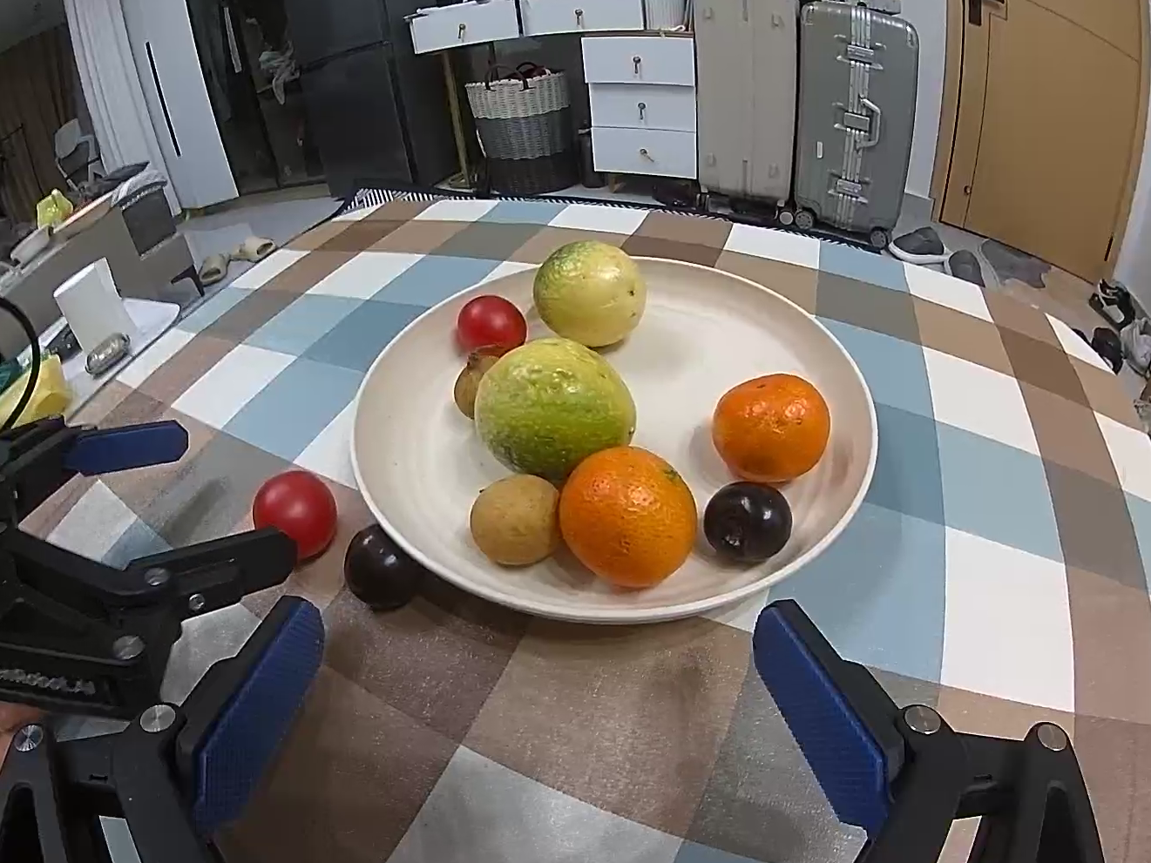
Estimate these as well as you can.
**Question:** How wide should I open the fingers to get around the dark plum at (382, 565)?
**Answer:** approximately 2.6 cm

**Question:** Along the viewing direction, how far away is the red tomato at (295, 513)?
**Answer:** approximately 16.6 cm

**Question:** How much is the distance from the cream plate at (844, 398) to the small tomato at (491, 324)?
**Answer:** approximately 15.0 cm

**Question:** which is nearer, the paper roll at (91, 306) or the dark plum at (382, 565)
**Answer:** the dark plum

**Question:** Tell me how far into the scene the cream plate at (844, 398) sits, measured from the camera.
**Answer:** approximately 18.1 cm

